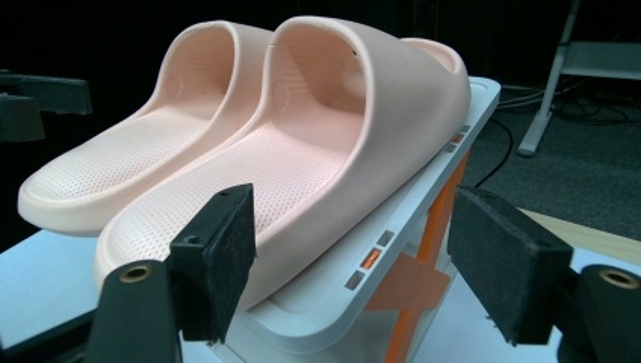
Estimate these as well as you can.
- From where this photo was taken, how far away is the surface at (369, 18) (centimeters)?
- Around 150.2 cm.
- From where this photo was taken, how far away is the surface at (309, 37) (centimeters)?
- Around 19.3 cm.
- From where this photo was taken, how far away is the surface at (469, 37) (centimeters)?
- Around 144.2 cm.
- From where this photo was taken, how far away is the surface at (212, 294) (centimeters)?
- Around 6.8 cm.
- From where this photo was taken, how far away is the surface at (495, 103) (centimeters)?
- Around 25.0 cm.
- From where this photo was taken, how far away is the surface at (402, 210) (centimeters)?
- Around 16.5 cm.
